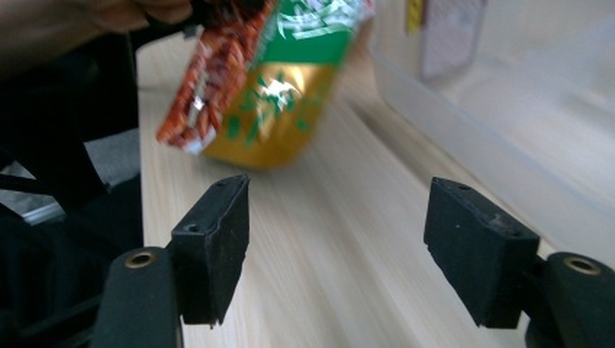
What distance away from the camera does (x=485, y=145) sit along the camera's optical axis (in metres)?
0.185

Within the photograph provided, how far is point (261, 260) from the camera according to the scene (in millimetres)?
208

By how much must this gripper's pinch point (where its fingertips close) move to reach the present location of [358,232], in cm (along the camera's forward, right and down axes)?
(9.6, 2.6, 3.0)

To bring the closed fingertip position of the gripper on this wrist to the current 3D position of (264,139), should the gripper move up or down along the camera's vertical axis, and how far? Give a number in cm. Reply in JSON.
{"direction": "up", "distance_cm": 3.0}

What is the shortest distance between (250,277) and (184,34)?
0.442 m

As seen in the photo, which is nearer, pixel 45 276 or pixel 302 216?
pixel 302 216

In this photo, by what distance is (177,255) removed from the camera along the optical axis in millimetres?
68

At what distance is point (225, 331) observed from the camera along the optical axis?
0.599 ft

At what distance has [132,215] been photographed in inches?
13.98

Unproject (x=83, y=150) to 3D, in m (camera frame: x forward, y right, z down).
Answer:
(0.435, -0.310, -0.035)

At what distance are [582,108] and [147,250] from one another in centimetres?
30.7

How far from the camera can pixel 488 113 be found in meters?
0.217

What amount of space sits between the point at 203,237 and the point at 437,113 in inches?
7.55

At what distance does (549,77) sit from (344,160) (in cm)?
15.3

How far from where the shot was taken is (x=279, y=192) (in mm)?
244

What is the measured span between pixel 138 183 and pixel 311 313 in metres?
0.311

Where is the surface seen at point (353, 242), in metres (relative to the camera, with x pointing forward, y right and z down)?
(0.204, 0.030, 0.044)

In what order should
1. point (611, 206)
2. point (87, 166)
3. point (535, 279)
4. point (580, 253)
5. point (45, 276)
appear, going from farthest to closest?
point (87, 166) > point (45, 276) > point (611, 206) > point (580, 253) > point (535, 279)

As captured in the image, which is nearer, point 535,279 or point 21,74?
point 535,279

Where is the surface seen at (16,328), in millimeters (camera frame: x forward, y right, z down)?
(230, -212, 112)

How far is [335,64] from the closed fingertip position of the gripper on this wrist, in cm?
9.5

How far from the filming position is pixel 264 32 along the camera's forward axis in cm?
19.2

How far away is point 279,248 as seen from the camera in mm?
211

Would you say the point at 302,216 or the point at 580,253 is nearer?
the point at 580,253

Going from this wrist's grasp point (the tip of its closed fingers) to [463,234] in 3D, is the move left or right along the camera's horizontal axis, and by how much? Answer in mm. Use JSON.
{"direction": "right", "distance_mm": 31}

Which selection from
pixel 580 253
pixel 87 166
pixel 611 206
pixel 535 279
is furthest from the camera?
pixel 87 166

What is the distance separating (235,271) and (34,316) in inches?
10.50
